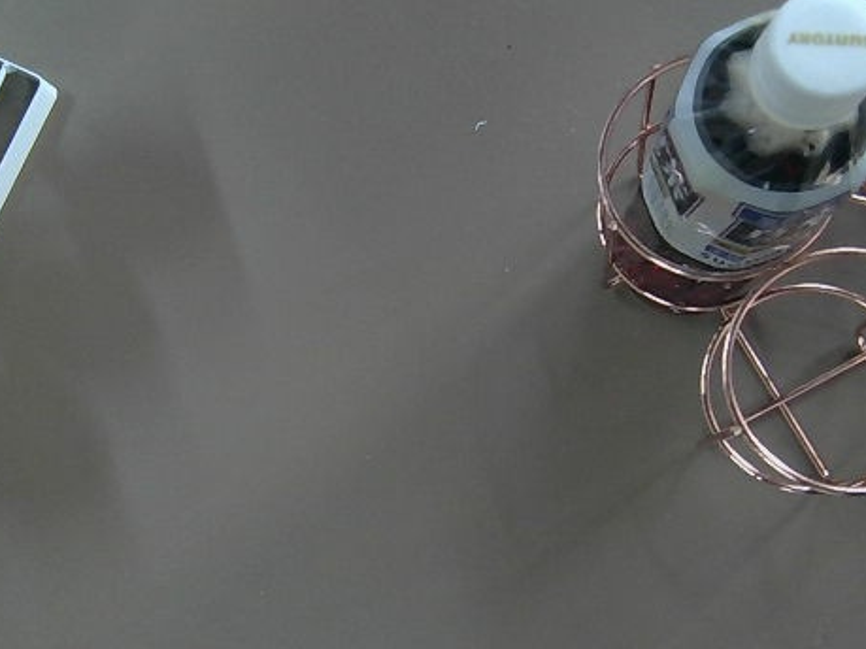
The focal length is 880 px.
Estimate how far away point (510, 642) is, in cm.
42.0
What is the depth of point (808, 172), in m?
0.248
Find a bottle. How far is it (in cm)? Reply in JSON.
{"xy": [768, 136], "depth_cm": 24.3}
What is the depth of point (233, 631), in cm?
43.9
